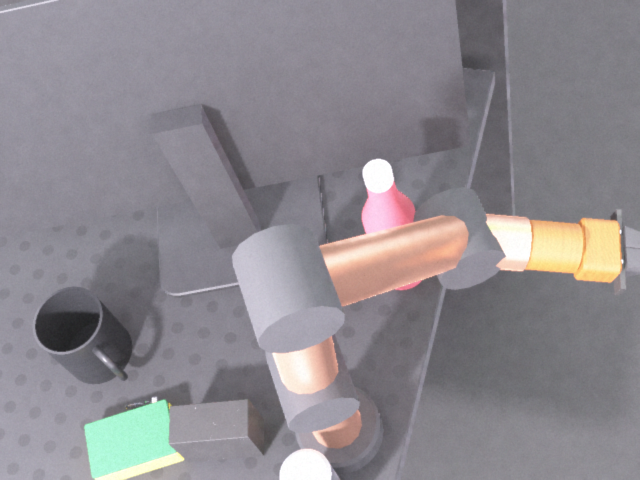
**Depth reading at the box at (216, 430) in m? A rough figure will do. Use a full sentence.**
Judging by eye, the box at (216, 430) is 1.2 meters from the camera.

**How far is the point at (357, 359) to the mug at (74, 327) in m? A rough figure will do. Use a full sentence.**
From the point at (357, 359) to the mug at (74, 327) it is 0.4 meters.

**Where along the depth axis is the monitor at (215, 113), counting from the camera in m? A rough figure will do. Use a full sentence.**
From where the picture was taken, the monitor at (215, 113) is about 1.1 meters away.

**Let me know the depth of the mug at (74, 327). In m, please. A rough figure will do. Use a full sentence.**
The photo places the mug at (74, 327) at a depth of 1.3 meters.

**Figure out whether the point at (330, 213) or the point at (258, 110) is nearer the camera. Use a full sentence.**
In this photo, of the point at (258, 110) and the point at (330, 213), the one closer to the camera is the point at (258, 110).

